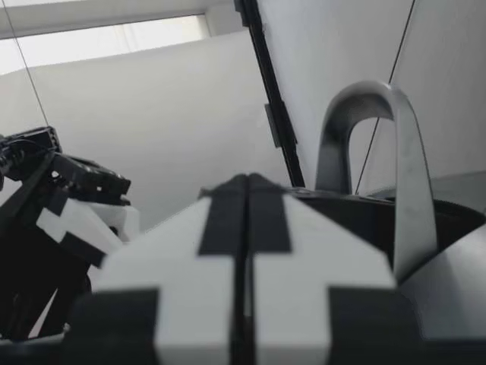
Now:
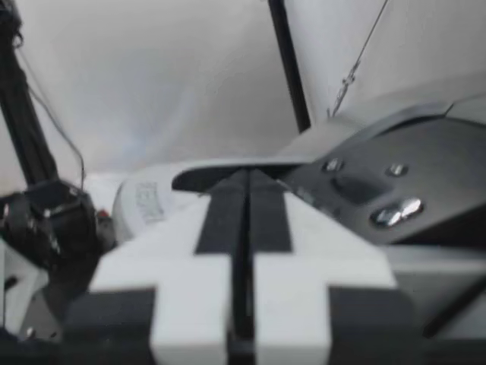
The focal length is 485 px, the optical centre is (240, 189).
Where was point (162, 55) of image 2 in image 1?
[194, 200]
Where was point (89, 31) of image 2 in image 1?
[134, 180]
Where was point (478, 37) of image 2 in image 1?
[445, 168]
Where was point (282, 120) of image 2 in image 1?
hidden
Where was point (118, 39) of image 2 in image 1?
[158, 187]
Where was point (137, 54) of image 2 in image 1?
[173, 199]
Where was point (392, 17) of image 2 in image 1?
[380, 159]
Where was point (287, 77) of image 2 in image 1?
hidden
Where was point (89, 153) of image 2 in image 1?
hidden
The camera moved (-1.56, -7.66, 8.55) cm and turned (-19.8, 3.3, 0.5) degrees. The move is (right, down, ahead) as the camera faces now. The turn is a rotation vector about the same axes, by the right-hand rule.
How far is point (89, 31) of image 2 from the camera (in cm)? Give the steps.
In image 1: (134, 180)
Lens distortion: small
With the camera's turn undone = (134, 180) rotated by (19.8, -3.3, -0.5) degrees = (95, 4)
Disparity in y = 4 − 31 = -27 px
Pixels from centre = 4 − 189 = -185 px
Depth = (focal length × move down − pixels from centre × move ahead) ÷ disparity = (485 × (-7.66) − (-185) × 8.55) ÷ (-27) = (-3715.1 − (-1581.75)) ÷ (-27) = -2133.35 ÷ (-27) = 79.0 cm
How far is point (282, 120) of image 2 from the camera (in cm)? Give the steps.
In image 1: hidden, so can't triangulate
Depth ≈ 84.6 cm
